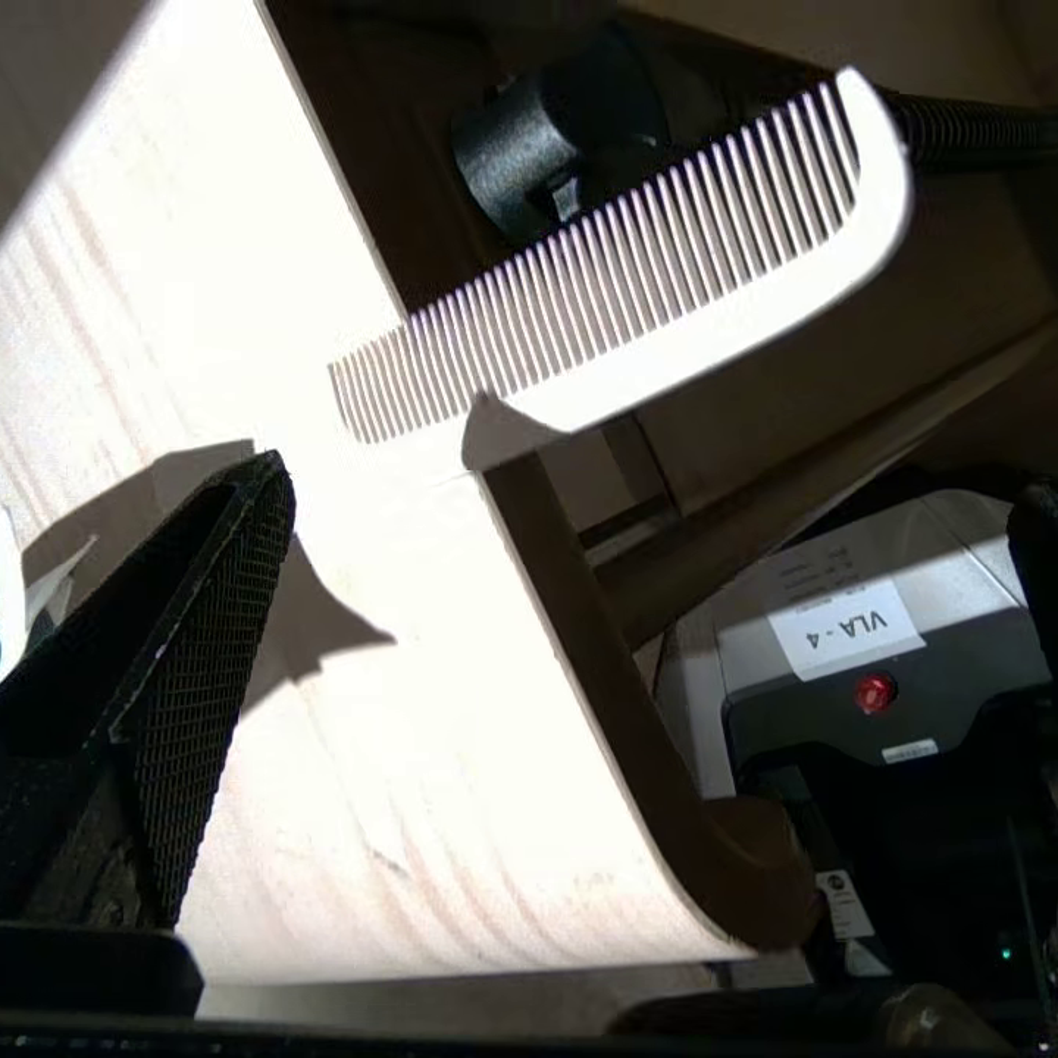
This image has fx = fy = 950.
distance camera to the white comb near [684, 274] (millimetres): 127
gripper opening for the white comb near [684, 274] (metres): 0.028
